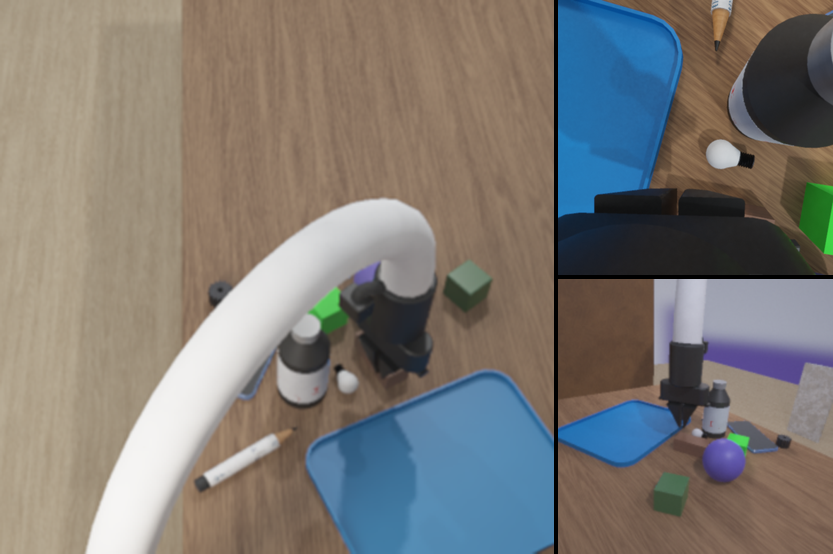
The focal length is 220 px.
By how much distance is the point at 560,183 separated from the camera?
0.188m

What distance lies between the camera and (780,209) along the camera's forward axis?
0.183 meters

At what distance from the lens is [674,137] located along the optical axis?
0.609 feet

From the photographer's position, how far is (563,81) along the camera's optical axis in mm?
185

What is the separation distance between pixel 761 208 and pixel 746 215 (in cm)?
2.8

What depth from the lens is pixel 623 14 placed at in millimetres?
182

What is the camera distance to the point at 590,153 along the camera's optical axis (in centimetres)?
18.6

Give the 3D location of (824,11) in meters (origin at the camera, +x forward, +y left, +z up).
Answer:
(0.177, -0.107, 0.105)

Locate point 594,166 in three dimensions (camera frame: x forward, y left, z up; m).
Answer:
(0.186, 0.083, -0.024)

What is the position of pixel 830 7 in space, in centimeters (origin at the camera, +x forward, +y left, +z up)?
(17.7, -11.3, 10.7)

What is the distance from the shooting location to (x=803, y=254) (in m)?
0.183

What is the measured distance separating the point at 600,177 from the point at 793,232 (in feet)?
0.551

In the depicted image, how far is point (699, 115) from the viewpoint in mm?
184

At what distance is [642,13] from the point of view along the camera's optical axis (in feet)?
0.568
